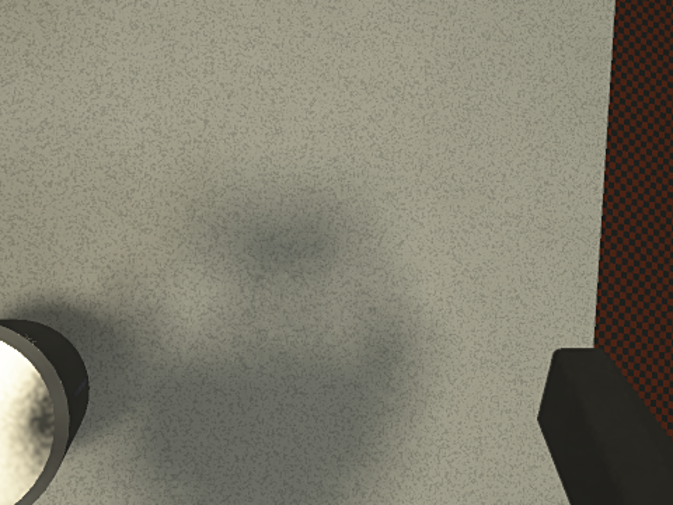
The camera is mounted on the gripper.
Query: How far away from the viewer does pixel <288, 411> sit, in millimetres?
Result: 367 mm, roughly.
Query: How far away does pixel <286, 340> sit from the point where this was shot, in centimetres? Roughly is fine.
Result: Approximately 37 cm.
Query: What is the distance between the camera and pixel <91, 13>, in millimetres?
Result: About 359 mm.
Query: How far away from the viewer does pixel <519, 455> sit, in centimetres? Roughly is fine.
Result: It's roughly 40 cm from the lens.
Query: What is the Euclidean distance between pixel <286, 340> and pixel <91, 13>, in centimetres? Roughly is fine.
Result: About 19 cm, straight-line.
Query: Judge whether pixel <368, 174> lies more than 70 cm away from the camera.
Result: No.
